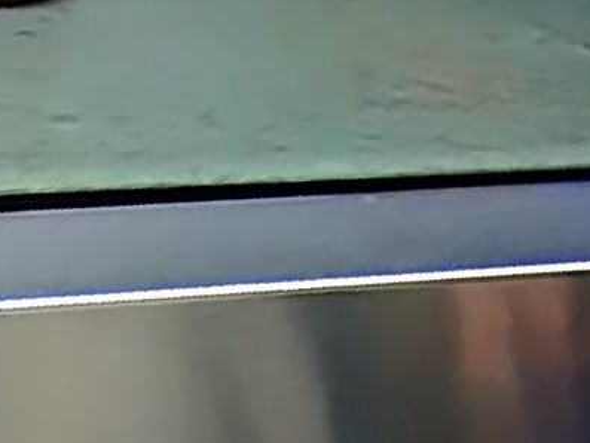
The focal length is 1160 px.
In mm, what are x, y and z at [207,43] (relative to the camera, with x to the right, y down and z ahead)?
(-32, -66, 429)

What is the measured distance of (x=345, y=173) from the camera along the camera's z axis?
0.356 meters

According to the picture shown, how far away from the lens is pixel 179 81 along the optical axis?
0.398 meters

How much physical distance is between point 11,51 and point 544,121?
18.5 cm

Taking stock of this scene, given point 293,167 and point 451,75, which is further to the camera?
point 451,75

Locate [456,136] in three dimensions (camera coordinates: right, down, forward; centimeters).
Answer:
(5.2, -2.8, 38.2)

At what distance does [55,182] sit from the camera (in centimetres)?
33.7

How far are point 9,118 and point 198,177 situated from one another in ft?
0.221

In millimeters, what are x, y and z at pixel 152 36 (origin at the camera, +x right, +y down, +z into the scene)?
(-53, -69, 428)

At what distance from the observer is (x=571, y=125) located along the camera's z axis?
396 millimetres

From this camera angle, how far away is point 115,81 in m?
0.393

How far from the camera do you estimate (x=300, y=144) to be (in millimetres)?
367

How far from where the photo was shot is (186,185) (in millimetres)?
346

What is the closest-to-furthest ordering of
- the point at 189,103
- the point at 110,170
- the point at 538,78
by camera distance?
the point at 110,170 → the point at 189,103 → the point at 538,78

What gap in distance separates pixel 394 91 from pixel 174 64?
77mm

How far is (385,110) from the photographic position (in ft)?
1.282

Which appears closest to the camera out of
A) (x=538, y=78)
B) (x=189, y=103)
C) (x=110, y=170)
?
(x=110, y=170)

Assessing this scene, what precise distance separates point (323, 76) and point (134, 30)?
0.075 meters

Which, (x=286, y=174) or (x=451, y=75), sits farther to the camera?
(x=451, y=75)

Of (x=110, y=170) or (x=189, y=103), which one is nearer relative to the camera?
(x=110, y=170)

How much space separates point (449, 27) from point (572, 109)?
0.246 feet

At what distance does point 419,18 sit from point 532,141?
0.104m

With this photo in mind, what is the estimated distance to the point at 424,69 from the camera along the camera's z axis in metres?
0.423
